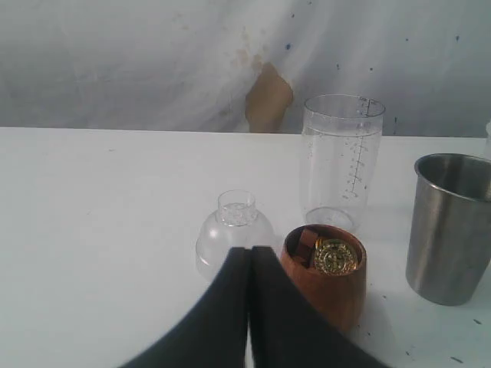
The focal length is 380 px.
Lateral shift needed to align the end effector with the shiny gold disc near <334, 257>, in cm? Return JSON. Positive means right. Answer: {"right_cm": 7}
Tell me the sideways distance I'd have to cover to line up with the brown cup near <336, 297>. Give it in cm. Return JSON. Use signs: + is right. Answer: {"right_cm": 7}
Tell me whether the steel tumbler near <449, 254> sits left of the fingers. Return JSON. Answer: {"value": false}
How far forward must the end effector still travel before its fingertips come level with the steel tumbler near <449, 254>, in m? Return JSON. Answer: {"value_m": 0.19}
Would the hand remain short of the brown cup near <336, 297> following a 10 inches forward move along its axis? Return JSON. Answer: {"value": false}
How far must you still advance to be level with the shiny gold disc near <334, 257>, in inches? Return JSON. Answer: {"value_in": 6}
